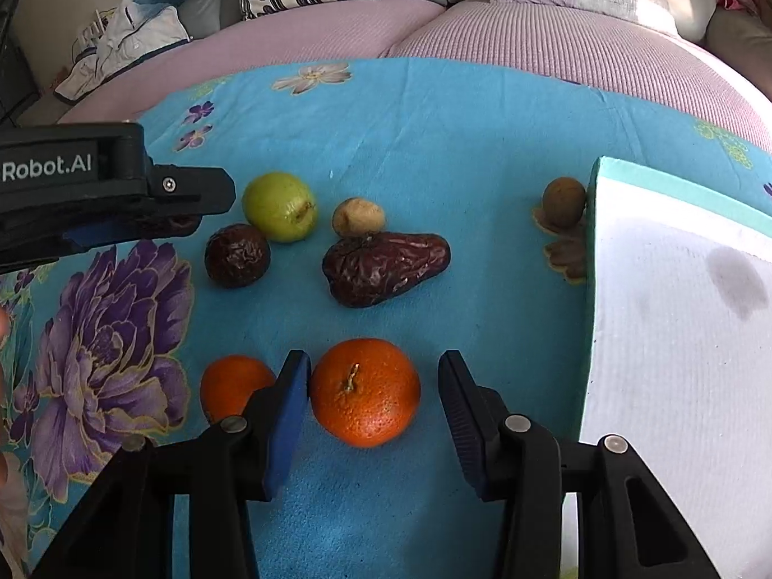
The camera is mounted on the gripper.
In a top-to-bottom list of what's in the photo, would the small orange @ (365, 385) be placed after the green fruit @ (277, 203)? yes
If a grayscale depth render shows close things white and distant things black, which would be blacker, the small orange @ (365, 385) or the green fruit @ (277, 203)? the green fruit
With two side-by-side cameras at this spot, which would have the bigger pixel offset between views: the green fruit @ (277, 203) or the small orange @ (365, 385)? the small orange
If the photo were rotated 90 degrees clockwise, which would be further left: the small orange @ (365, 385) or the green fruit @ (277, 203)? the small orange
